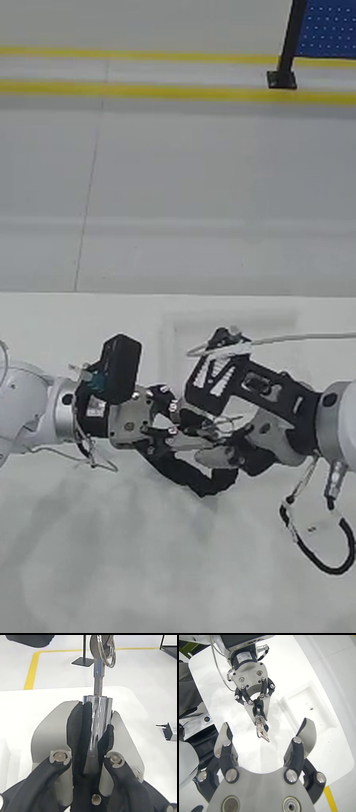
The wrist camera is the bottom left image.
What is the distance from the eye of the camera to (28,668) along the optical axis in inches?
91.23

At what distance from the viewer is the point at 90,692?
0.63m

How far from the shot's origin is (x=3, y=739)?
0.39 metres

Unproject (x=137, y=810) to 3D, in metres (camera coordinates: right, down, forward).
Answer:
(0.018, 0.032, 0.068)

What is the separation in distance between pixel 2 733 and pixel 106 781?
1.420 feet

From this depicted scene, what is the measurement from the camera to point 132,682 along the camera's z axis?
211.3 centimetres

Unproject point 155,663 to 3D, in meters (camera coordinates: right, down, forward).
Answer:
(0.962, -0.870, 2.587)

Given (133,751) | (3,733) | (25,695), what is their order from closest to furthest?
1. (133,751)
2. (3,733)
3. (25,695)

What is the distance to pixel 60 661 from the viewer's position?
8.368ft

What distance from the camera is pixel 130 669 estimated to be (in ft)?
7.84

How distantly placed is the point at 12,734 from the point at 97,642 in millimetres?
405

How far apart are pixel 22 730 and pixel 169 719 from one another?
143.6 cm

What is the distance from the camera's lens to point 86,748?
109 millimetres

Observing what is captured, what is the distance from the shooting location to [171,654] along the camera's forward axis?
2.82 metres

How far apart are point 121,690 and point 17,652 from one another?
269.6cm

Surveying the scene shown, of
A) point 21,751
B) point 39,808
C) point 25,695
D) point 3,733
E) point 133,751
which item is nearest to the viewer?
point 39,808

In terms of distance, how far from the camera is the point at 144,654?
2.85 metres

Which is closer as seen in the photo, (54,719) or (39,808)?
(39,808)

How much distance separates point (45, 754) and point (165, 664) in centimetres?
282.9

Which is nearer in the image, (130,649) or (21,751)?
(21,751)

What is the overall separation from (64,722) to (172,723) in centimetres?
147.3

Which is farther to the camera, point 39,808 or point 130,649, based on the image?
point 130,649

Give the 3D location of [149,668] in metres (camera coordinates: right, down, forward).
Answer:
(0.832, -0.750, 2.446)
